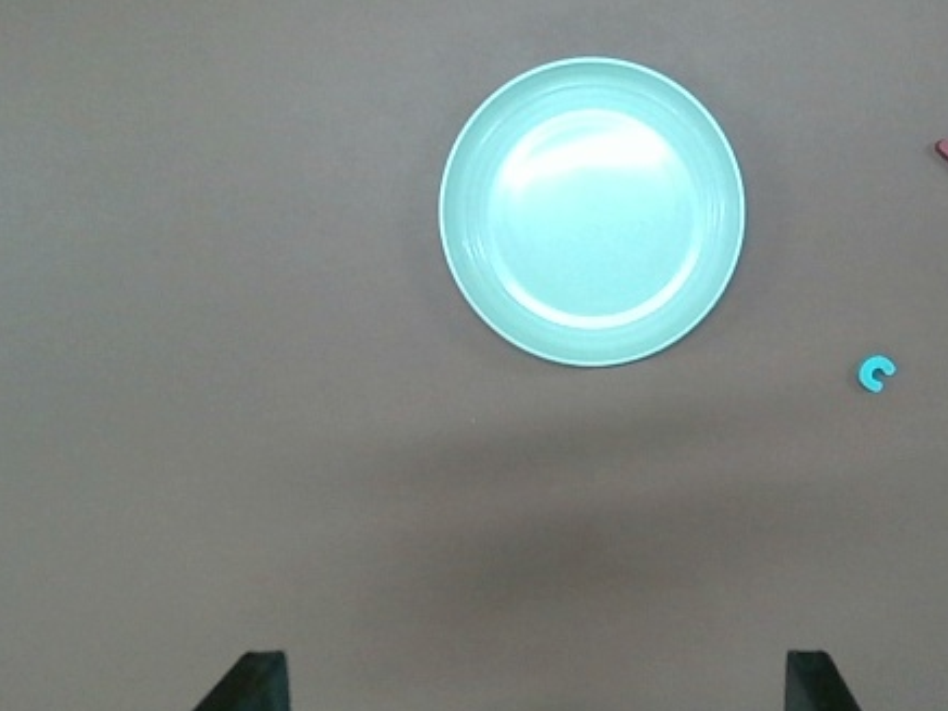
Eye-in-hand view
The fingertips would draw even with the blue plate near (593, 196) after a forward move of forty-one centimetres.
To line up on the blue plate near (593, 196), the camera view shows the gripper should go up.
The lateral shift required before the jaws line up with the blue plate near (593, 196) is one centimetre right.
